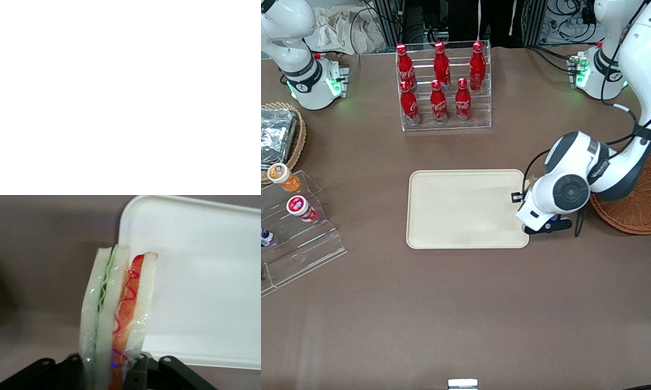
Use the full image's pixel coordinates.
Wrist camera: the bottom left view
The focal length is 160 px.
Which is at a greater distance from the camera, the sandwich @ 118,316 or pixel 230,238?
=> pixel 230,238
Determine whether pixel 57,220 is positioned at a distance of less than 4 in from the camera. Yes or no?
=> No
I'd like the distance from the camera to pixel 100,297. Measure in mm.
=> 118
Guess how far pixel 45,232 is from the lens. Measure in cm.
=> 19.6
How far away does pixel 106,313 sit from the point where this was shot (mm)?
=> 112
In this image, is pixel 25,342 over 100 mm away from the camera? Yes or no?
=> Yes
